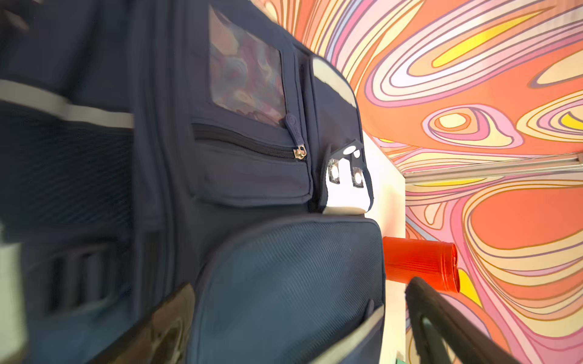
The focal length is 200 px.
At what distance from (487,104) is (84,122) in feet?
2.184

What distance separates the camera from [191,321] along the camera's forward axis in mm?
97

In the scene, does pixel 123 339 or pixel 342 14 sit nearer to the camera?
pixel 123 339

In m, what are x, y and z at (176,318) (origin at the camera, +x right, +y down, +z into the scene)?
(-0.048, 0.054, 0.084)

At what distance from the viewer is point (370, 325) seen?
0.220m

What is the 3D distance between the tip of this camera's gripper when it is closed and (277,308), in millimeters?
62

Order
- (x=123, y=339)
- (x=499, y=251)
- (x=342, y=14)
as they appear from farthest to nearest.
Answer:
(x=499, y=251), (x=342, y=14), (x=123, y=339)

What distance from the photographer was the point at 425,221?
2.383ft

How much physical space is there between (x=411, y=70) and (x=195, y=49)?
435mm

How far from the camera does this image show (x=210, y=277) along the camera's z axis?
0.114m

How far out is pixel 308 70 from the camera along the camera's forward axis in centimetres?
22.9

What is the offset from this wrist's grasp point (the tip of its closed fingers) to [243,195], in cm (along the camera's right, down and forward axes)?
(-3.5, -4.0, 5.2)

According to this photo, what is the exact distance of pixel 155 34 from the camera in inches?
4.83

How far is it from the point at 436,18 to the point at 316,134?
30.8cm

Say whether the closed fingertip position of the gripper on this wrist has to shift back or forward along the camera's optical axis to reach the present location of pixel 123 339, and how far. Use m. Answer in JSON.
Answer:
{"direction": "back", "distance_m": 0.030}

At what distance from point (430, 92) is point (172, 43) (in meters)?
0.517

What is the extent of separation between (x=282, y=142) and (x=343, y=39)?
1.018ft

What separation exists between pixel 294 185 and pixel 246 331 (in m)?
0.106

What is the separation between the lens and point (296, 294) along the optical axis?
0.516 feet

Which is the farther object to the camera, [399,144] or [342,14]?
[399,144]

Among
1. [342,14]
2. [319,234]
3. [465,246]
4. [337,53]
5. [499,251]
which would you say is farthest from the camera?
[465,246]

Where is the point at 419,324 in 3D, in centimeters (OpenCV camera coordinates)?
(4.8, 5.1, 7.6)

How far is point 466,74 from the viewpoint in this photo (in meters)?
0.405

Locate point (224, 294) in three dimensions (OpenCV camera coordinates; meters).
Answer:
(-0.039, 0.063, 0.118)

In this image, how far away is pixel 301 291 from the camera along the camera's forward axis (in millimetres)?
161

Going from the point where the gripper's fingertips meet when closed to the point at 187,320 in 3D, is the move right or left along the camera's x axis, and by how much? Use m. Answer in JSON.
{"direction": "left", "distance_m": 0.048}

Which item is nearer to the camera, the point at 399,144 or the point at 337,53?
the point at 337,53
